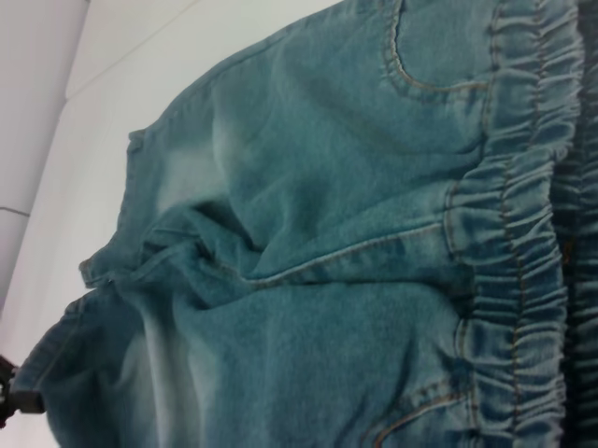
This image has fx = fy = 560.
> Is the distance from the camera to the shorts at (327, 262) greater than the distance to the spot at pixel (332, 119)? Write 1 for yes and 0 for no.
0
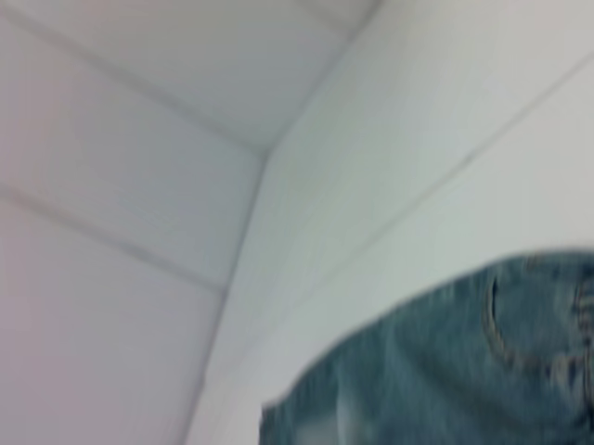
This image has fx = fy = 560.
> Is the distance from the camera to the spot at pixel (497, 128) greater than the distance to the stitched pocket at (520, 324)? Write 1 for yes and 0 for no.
1
